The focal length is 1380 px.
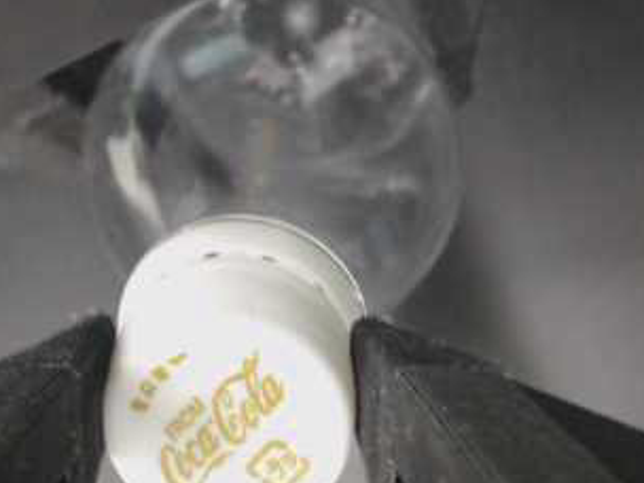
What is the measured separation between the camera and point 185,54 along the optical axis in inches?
8.52

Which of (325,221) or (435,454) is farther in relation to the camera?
(325,221)

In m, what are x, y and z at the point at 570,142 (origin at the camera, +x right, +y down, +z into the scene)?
(0.062, -0.025, 0.354)

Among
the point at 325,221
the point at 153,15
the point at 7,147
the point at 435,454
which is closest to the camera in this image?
the point at 435,454

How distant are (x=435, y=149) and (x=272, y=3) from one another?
0.118 feet

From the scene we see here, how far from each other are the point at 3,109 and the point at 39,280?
0.14 m

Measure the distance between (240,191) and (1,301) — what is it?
0.19 m

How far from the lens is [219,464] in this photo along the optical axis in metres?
0.16

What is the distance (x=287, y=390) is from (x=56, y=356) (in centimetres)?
3.0

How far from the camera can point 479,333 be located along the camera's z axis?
0.38 metres

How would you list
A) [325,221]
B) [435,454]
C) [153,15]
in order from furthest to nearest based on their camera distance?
[325,221]
[153,15]
[435,454]

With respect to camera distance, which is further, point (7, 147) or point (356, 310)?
point (7, 147)

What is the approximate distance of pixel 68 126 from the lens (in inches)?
10.22

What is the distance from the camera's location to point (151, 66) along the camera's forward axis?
21.8 centimetres

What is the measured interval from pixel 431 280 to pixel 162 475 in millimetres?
218

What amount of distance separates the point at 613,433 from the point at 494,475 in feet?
0.05

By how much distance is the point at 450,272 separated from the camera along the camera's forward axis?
14.56 inches

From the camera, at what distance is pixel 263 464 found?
0.16 metres

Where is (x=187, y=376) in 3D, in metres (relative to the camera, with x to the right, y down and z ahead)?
(-0.015, 0.015, 0.153)

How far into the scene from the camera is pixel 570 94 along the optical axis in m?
0.35

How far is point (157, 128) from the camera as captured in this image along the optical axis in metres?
0.22

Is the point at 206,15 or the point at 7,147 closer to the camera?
the point at 206,15

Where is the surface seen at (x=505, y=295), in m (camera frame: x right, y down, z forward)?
(0.049, 0.015, 0.372)
